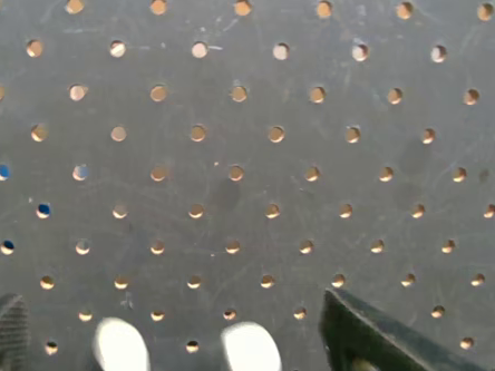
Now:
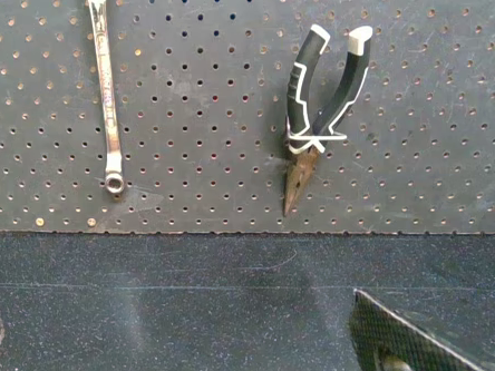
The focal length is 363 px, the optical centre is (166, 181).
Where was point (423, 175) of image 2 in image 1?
out of view
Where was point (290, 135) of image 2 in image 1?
out of view
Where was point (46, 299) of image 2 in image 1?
out of view
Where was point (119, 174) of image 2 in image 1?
out of view
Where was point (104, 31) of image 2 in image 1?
out of view
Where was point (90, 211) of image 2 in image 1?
out of view
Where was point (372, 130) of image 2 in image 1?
out of view
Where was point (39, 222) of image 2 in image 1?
out of view
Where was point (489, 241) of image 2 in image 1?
out of view
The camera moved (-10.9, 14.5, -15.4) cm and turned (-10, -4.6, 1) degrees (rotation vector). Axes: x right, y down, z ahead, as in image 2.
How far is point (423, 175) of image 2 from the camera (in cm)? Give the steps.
Match in image 1: out of view, so can't triangulate
Depth by eye ≈ 32.9 cm
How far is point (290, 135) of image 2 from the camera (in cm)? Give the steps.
Match in image 1: out of view, so can't triangulate
Depth by eye ≈ 29.2 cm
